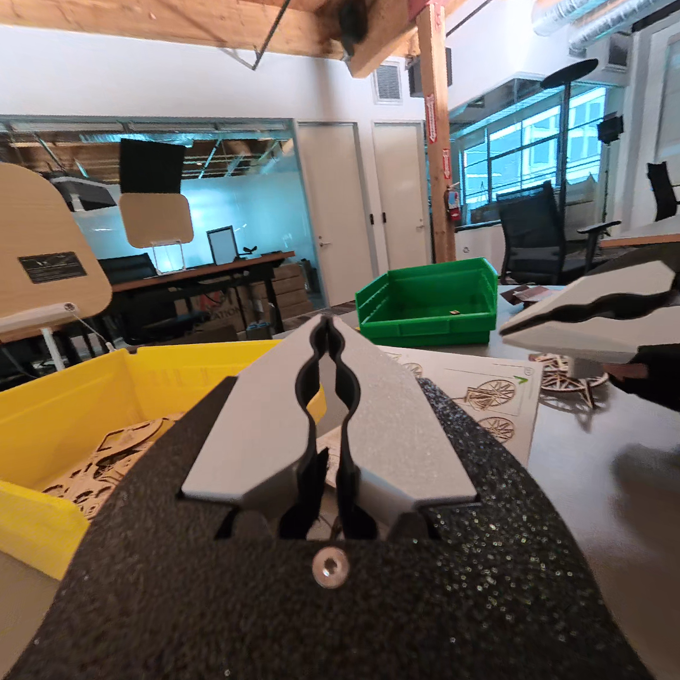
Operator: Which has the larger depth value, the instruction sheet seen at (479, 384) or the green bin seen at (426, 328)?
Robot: The green bin lies farther out.
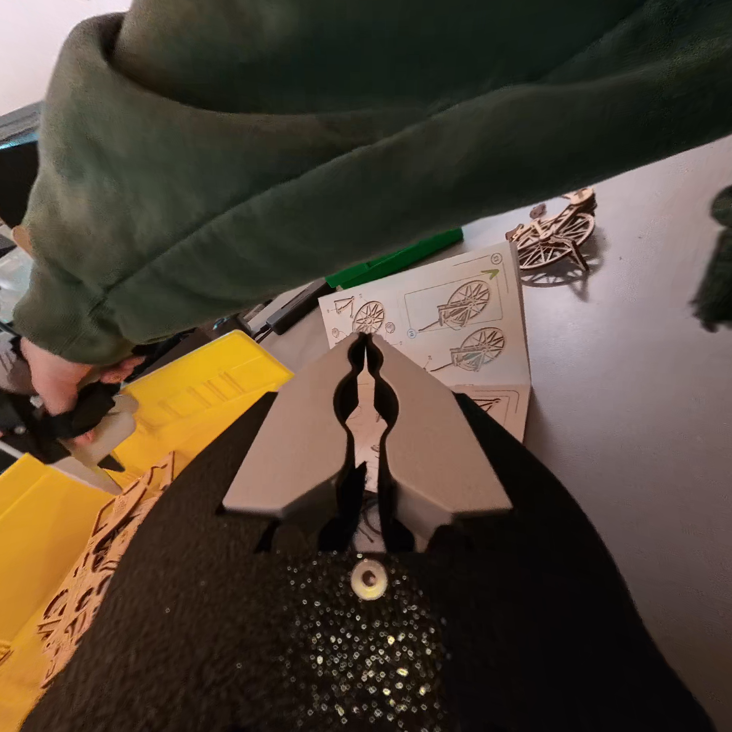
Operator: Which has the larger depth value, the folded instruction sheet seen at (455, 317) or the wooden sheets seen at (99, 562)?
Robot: The wooden sheets lies farther out.
